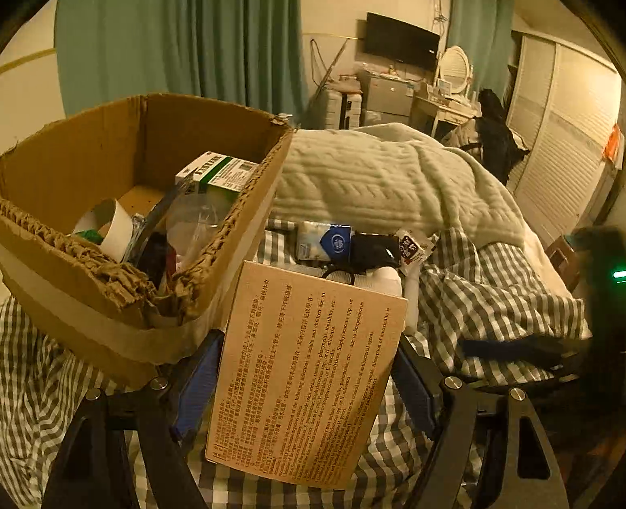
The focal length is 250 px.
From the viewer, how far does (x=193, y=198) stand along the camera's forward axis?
7.55 inches

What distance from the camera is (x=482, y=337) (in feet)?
0.682

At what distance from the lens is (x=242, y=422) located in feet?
0.275

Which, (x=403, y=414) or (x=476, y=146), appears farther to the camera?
(x=476, y=146)

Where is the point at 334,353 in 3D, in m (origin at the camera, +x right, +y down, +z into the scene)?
(0.009, 0.038, 0.092)

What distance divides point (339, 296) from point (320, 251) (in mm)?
231

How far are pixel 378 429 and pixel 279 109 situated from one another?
218.1cm

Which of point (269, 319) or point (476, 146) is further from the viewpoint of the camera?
point (476, 146)

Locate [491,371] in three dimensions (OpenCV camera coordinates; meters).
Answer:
(0.187, 0.118, 0.188)

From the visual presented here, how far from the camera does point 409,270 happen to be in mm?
336

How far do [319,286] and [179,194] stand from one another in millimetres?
165

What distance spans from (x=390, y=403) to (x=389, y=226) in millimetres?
241

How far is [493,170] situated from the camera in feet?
4.169

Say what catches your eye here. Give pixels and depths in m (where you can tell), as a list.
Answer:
- tissue packet [322,242]: 0.325 m
- green-and-white carton [219,175]: 0.203 m
- pale knitted blanket [375,181]: 0.347 m
- paper cup [112,230]: 0.167 m
- open cardboard box [124,319]
- checked sheet [496,294]: 0.227 m

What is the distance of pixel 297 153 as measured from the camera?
336mm

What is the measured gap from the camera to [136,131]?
0.245 metres

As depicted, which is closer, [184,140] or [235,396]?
[235,396]

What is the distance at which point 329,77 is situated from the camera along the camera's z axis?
167.4 centimetres
